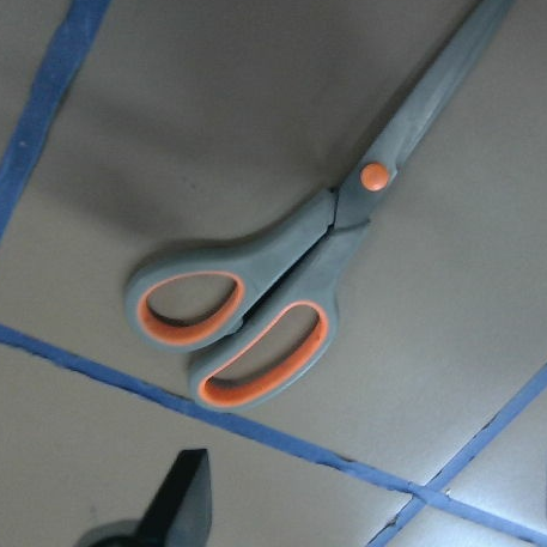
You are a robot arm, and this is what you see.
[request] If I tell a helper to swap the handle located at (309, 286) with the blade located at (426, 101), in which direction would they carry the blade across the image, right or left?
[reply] Left.
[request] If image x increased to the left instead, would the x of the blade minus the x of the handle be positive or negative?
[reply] Negative.
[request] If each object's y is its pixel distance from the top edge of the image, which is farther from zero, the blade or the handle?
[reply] The handle.
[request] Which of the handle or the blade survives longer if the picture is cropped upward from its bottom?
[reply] The blade.
